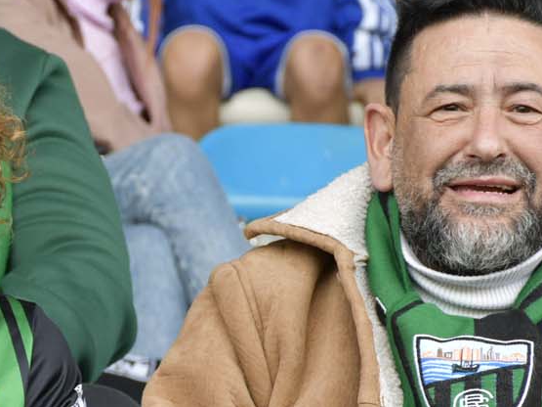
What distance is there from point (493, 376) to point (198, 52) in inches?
206

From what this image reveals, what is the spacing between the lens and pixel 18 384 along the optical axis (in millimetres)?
4641

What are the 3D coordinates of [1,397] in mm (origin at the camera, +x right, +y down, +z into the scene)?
(-340, 244, 4617)

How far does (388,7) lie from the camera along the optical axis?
10.4 metres

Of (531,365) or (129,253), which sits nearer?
(531,365)

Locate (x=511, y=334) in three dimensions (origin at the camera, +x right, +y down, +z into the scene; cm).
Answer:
(30, 16, 456)

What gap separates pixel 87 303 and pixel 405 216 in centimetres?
98

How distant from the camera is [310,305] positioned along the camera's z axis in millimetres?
4771

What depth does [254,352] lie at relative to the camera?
183 inches

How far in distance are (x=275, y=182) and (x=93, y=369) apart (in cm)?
315

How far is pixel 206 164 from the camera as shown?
746 cm

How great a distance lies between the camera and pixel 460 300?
185 inches

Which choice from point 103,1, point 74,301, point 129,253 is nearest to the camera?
point 74,301

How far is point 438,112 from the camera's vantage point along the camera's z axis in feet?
15.8

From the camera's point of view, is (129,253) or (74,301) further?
(129,253)

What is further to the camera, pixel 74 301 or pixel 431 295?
pixel 74 301

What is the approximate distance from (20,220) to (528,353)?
1.60 m

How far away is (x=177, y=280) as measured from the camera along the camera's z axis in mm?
7317

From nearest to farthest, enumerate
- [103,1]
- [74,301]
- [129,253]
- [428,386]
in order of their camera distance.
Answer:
1. [428,386]
2. [74,301]
3. [129,253]
4. [103,1]

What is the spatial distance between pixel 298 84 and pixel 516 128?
5210mm

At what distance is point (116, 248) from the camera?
236 inches

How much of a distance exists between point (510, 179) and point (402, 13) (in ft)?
1.43

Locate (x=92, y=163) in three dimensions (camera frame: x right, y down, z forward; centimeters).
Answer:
(-31, -7, 629)
